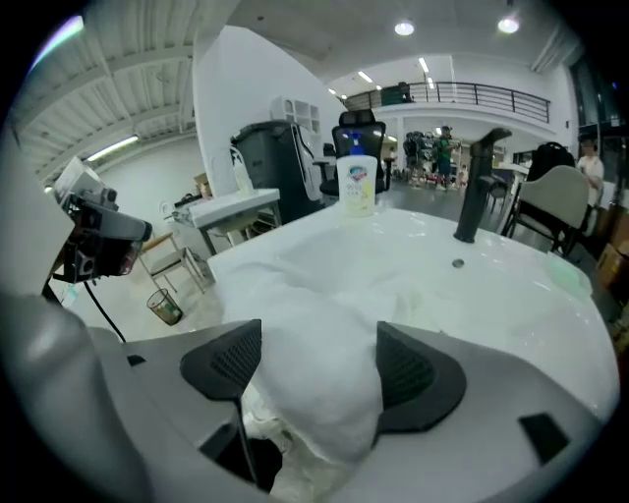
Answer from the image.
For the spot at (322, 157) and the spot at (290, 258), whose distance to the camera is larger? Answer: spot at (322, 157)
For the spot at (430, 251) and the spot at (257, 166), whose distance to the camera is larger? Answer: spot at (257, 166)
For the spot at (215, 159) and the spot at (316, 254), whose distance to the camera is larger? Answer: spot at (215, 159)
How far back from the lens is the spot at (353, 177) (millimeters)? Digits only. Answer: 308
